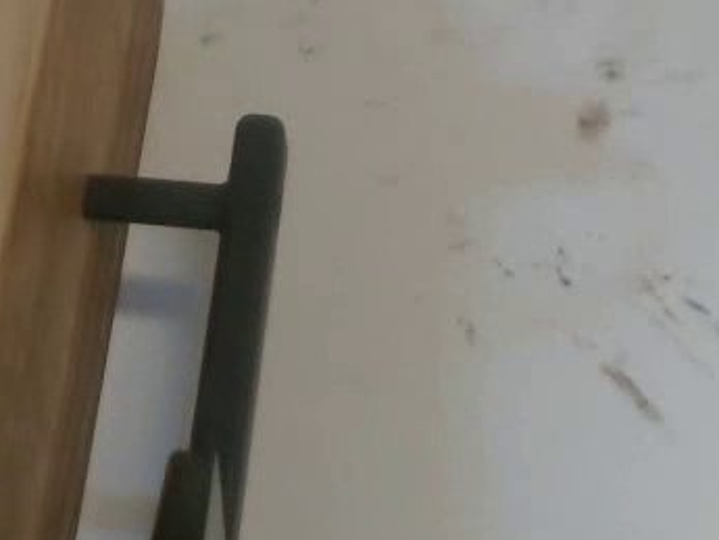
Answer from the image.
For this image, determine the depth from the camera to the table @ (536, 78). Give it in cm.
43.5
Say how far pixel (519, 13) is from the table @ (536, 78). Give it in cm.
2.6
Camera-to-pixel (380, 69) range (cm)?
43.9
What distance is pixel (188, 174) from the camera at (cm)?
42.9
